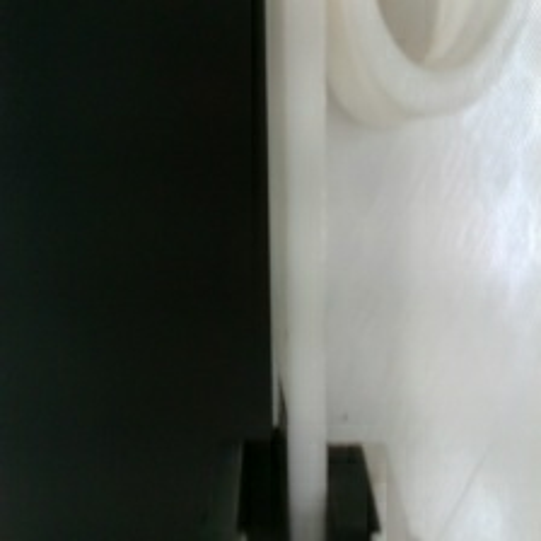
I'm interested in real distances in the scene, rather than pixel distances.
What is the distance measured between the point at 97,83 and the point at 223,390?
0.09m

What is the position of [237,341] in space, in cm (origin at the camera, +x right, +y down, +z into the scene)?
(-1.6, 1.9, 16.6)

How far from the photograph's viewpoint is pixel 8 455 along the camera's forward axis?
0.16 metres

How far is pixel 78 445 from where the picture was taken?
162 millimetres

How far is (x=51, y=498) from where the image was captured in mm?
162

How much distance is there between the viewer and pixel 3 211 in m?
0.15

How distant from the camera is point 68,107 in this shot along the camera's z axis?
5.95 inches

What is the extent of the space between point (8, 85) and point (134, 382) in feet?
0.27

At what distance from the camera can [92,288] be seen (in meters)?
0.16

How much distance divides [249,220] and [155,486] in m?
0.08

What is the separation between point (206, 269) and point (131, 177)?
1.45 inches

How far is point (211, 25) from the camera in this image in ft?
0.51

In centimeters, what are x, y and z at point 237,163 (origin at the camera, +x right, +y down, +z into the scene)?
(-1.5, -2.5, 16.1)

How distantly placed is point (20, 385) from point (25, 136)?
5.7 cm

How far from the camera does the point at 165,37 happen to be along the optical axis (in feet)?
0.51

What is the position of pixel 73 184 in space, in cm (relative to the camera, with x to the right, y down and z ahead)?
(-8.0, -1.8, 15.4)

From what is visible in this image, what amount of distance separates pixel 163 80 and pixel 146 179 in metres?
0.02

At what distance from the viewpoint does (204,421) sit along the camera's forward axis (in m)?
0.17
